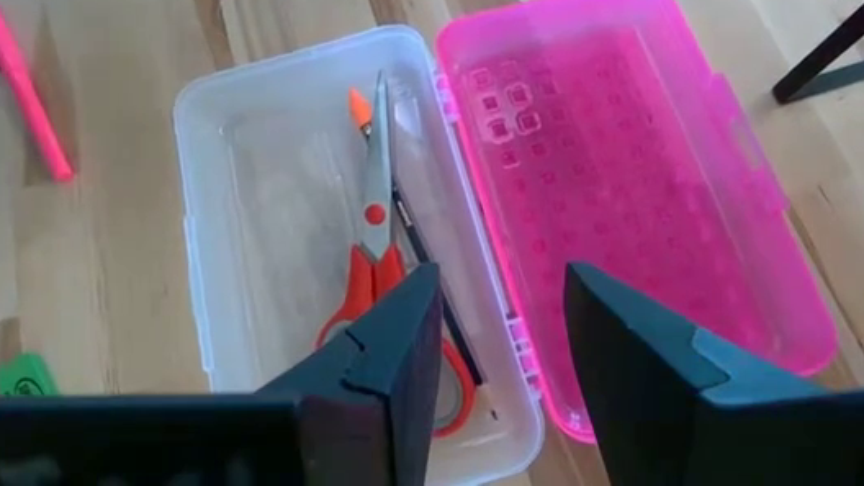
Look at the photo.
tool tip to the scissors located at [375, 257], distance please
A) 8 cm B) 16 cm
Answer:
B
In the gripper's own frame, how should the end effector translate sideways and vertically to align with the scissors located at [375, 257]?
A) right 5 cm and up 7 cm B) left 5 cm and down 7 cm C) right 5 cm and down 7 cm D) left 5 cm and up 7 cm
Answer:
B
